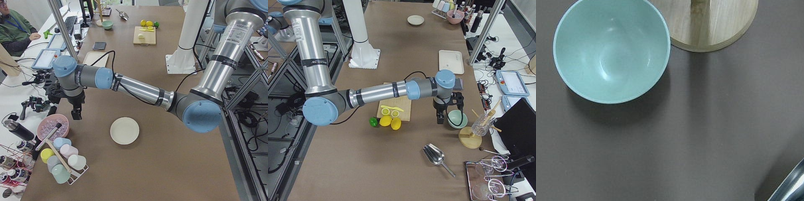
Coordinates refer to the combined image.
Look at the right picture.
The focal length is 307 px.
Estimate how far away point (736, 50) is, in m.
0.406
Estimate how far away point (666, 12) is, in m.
0.403
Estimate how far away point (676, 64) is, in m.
0.406
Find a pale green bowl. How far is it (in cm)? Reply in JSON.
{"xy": [611, 45], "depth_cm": 40.0}
